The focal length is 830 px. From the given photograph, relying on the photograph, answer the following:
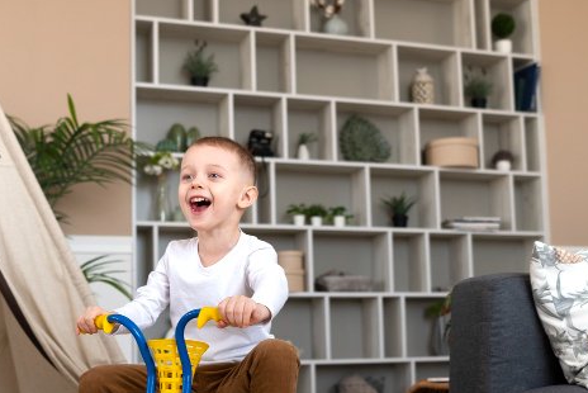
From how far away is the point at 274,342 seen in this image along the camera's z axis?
62.7 inches

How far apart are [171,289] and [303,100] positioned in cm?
266

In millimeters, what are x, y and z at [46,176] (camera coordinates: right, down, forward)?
(-1041, -82, 3437)

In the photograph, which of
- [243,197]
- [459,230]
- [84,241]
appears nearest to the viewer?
[243,197]

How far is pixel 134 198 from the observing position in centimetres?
390

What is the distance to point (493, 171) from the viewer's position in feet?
15.4

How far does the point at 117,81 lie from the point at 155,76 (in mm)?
183

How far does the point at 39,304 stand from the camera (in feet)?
7.46

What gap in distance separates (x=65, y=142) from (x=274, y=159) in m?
1.13

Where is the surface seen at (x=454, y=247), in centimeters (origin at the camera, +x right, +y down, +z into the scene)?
(90, 30, 474)

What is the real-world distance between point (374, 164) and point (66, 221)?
5.39 ft

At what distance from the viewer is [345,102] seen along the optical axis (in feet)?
14.5

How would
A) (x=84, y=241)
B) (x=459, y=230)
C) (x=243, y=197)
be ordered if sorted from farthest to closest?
1. (x=459, y=230)
2. (x=84, y=241)
3. (x=243, y=197)

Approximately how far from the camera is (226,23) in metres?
4.39

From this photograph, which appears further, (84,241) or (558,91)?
(558,91)

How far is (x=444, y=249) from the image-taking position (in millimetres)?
4788

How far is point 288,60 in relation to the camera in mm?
4386

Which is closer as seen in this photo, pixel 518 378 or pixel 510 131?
pixel 518 378

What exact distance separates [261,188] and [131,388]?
2686 mm

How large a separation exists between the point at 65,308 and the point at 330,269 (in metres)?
2.32

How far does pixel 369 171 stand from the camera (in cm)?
451

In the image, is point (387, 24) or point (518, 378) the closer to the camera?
point (518, 378)

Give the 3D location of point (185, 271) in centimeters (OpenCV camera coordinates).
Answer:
(-24, 17, 182)
